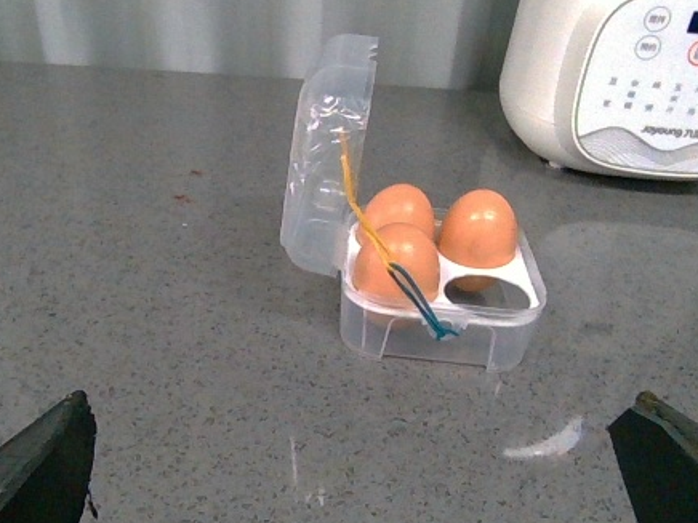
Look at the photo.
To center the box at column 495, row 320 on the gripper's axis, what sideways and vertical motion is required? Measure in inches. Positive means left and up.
[-3.4, -3.9]
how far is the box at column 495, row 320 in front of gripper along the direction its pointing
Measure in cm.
17.7
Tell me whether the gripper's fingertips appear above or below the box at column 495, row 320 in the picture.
below
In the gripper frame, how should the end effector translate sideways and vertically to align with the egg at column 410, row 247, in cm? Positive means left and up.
[-4.6, -6.9]
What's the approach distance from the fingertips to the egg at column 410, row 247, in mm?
195
